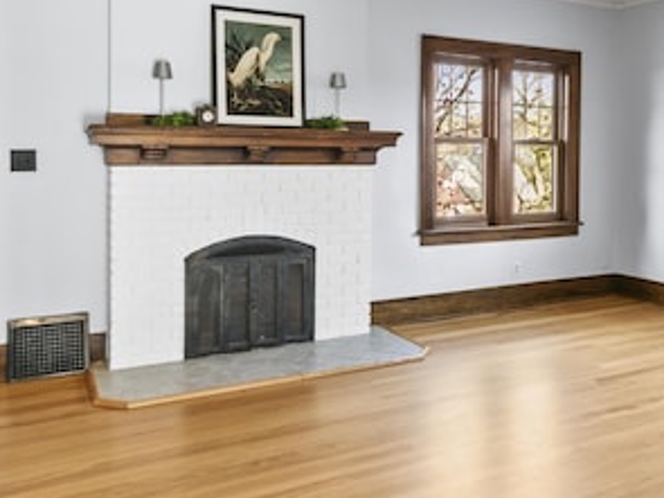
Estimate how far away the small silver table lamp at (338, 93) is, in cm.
546.5
